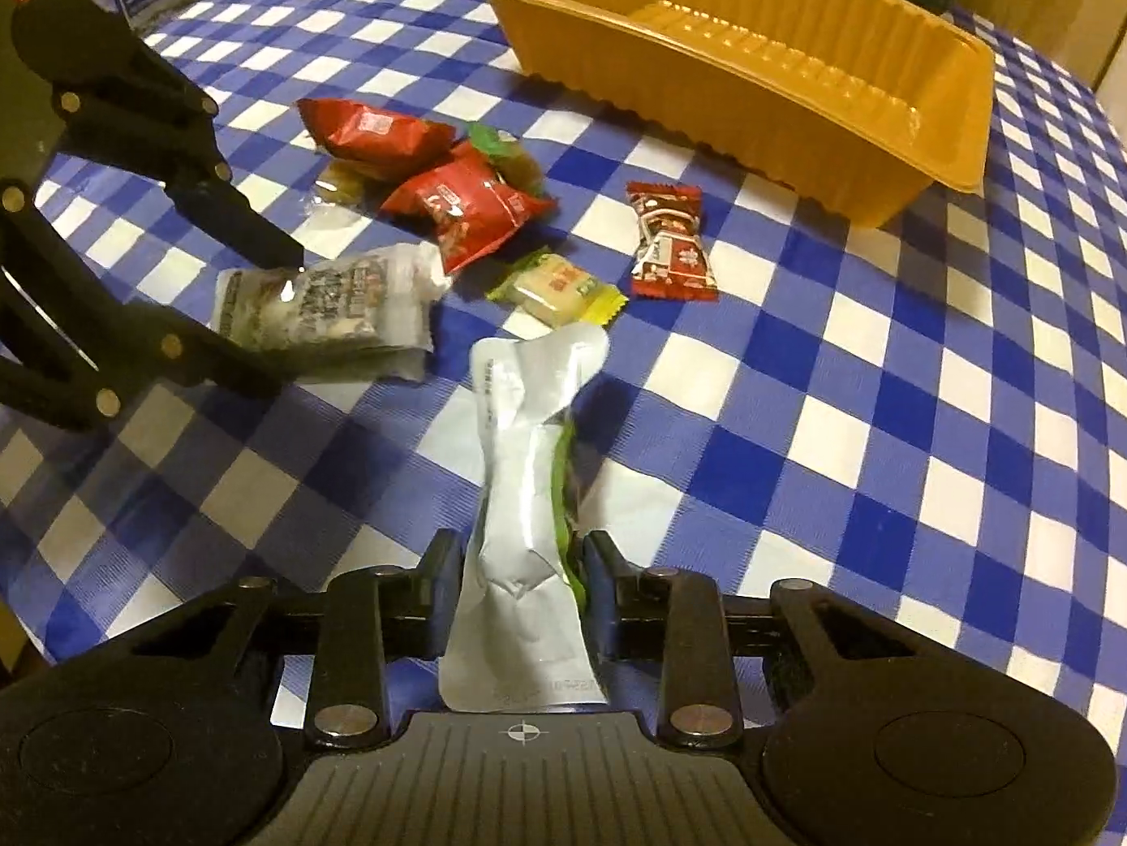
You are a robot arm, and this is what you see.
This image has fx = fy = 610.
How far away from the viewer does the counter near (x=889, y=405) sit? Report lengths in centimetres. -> Around 20 cm.
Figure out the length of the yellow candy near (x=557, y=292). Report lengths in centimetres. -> 4 cm end to end.
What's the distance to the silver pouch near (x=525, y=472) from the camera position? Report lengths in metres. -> Looks like 0.14 m.
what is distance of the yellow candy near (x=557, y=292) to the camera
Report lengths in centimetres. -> 21 cm or so.
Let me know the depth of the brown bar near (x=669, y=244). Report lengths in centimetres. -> Roughly 22 cm.
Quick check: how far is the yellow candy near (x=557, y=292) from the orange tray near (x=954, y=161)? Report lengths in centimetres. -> 17 cm or so.
